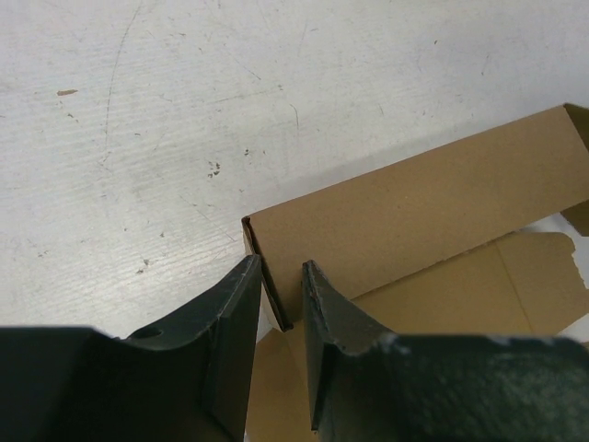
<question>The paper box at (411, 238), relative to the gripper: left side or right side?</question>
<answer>Right.</answer>
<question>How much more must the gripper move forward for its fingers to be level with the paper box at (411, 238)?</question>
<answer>0.023 m.</answer>
